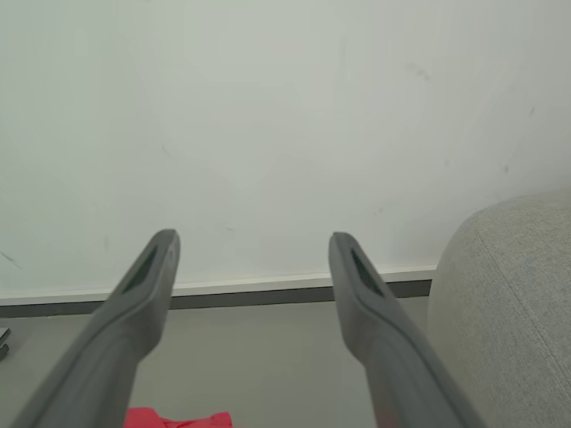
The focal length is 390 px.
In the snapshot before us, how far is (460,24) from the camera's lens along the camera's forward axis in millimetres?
532

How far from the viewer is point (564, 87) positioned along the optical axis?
0.562 meters

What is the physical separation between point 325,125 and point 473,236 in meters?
0.301

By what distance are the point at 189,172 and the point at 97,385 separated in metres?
0.642

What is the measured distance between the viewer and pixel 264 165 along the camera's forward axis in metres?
0.661

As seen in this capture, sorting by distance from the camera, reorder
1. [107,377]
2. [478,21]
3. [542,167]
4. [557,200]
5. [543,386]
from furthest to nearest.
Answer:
[542,167], [478,21], [557,200], [543,386], [107,377]

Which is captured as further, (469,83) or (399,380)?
(469,83)

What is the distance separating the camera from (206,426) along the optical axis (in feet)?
1.427

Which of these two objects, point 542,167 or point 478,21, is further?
point 542,167

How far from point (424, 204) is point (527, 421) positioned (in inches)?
17.88

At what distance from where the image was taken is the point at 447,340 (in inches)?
15.69

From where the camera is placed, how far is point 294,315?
79.3 cm

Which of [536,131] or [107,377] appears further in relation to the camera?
[536,131]

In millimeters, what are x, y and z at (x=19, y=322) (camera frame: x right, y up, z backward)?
(-681, -278, -903)

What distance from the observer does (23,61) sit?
0.599 metres

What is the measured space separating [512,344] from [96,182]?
695mm

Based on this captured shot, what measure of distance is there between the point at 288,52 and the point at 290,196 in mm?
241

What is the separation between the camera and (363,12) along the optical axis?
0.533 m

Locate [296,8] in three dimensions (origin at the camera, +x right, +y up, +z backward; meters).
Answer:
(0.014, 0.290, -0.537)

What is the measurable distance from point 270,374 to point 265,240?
0.811ft

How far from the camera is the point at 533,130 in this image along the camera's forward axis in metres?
0.597

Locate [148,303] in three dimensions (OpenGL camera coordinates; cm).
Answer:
(-3.0, -2.0, -8.1)

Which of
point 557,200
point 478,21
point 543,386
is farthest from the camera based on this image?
point 478,21
